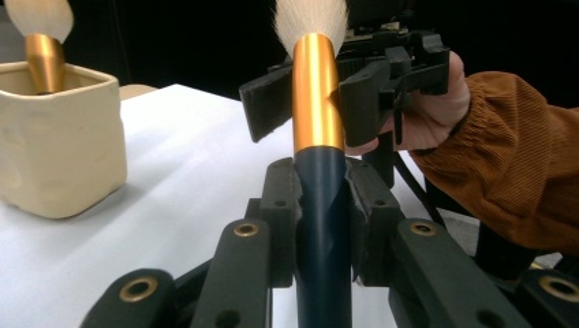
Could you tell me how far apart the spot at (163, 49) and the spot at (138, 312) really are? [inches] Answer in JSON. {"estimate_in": 51.7}
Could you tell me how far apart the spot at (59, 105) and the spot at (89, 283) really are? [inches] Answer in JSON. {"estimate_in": 4.9}
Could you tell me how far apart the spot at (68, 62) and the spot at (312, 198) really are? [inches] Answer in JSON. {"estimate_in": 60.7}
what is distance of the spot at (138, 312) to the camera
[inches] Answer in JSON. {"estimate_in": 2.0}
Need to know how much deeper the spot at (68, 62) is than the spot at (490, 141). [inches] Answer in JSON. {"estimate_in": 38.7}
